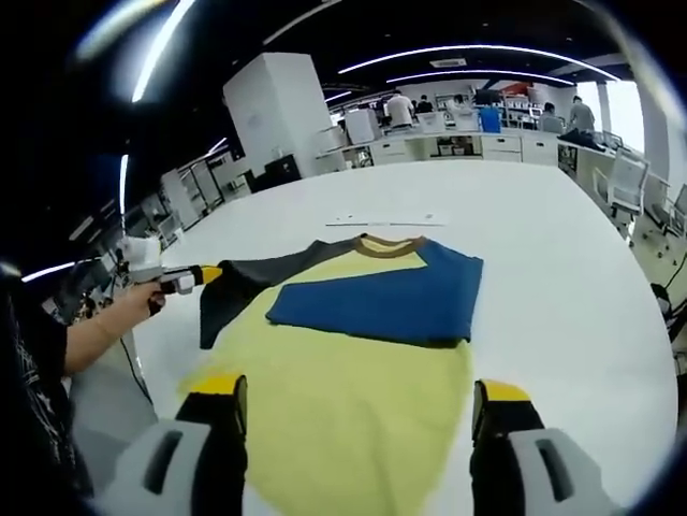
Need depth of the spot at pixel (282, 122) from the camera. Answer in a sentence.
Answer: It's roughly 2246mm from the lens.
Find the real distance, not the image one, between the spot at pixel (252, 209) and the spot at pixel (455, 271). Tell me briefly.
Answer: About 1086mm, straight-line.
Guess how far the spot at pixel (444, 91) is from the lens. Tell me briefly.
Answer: 4392mm or so.
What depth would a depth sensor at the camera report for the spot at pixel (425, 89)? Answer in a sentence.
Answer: It's 4612mm away.
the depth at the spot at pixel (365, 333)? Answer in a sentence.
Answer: The spot at pixel (365, 333) sits about 265mm away.
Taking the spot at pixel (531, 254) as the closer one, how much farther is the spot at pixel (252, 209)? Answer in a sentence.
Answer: The gap is 782mm.
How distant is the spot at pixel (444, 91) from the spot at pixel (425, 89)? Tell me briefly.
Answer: Looks like 570mm.
